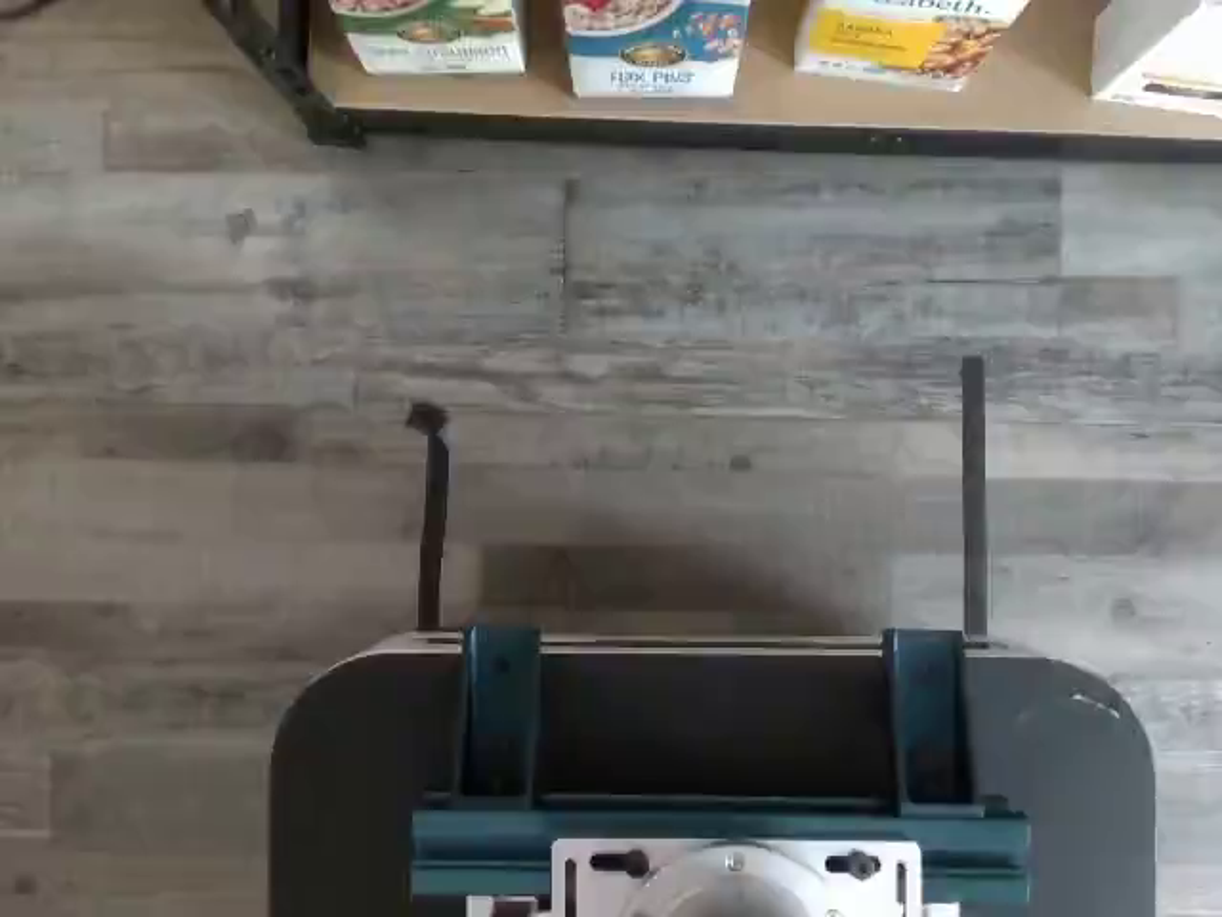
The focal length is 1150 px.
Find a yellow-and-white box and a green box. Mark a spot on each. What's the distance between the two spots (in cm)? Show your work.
Yellow-and-white box: at (907, 44), depth ≈ 83.4 cm
Green box: at (430, 37), depth ≈ 83.9 cm
Gap across the image ≈ 34.4 cm
Depth gap = 83.9 − 83.4 = 0.5 cm
Straight-line distance = √(gap across the image² + depth gap²) = √(34.4² + 0.5²) = 34.4 cm
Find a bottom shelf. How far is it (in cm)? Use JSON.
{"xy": [762, 107], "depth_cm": 91.4}
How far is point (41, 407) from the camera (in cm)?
100.3
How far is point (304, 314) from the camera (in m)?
1.00
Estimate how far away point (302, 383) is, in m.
1.00
